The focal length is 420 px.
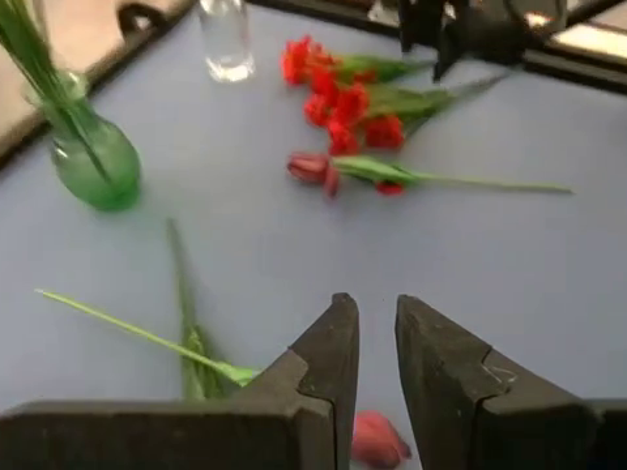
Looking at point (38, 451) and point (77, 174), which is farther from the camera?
point (77, 174)

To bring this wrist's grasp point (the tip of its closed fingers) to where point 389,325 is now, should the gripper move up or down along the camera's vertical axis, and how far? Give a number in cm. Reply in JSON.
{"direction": "down", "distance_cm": 6.2}

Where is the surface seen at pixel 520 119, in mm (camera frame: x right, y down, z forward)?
(275, -153, 544)

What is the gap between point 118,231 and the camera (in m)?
0.440

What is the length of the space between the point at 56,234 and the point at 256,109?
27.1 cm

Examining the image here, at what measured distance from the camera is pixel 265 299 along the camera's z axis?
39.4 cm

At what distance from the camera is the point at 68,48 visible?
6.854 ft

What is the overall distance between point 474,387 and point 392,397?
0.997ft

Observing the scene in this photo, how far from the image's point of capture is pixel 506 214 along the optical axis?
0.451m

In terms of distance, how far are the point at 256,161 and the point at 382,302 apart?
0.225 metres

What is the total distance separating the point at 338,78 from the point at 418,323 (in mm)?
495

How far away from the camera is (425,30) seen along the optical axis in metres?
0.608

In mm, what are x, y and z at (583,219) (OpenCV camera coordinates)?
(297, -17, 446)

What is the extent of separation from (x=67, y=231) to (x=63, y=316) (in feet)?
0.318

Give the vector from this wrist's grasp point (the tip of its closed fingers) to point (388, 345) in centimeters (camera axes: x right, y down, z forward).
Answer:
(4.9, 7.6, 25.7)

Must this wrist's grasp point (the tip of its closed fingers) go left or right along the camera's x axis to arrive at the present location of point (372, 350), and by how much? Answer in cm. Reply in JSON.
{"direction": "right", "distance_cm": 3.5}

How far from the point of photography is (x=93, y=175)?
0.410 m

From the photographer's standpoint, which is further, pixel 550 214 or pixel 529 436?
pixel 550 214

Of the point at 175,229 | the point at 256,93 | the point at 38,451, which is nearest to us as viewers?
the point at 38,451

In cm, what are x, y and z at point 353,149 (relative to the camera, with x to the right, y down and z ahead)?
(4.6, -9.8, 48.5)

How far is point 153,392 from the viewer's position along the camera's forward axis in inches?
13.62

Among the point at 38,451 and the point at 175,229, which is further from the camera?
the point at 175,229

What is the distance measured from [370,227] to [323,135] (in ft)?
0.494

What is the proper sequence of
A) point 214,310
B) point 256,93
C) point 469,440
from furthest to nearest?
point 256,93 → point 214,310 → point 469,440

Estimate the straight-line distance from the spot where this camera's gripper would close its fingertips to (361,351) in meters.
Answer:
0.268

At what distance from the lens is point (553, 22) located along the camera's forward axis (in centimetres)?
56.4

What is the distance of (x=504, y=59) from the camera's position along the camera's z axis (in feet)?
2.014
